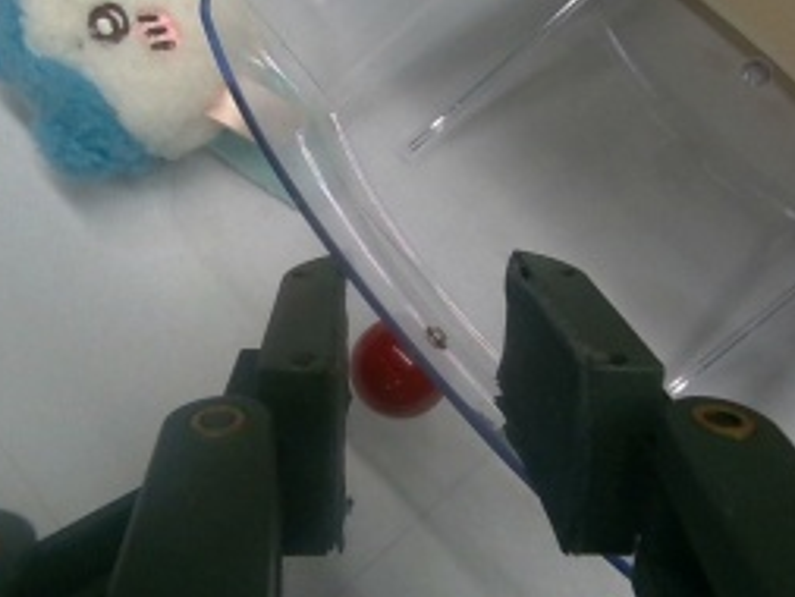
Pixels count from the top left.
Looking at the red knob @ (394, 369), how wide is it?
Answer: 1.4 cm
